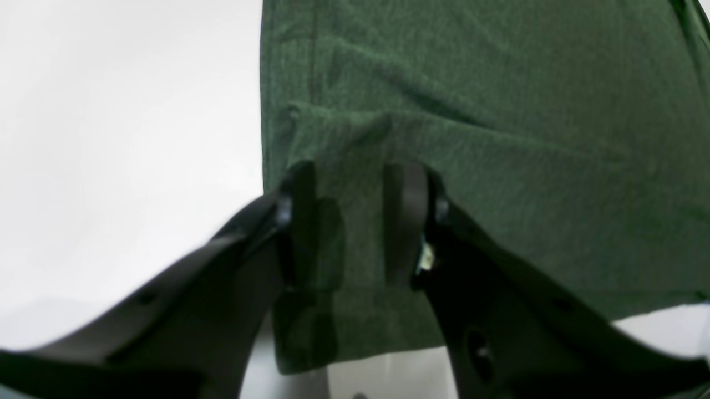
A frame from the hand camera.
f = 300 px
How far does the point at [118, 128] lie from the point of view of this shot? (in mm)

130mm

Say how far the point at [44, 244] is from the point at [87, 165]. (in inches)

1.4in

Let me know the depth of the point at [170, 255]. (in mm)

133mm

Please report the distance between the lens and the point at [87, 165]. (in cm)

12.5cm

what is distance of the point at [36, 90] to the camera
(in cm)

12.1cm

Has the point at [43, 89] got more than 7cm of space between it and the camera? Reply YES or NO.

YES

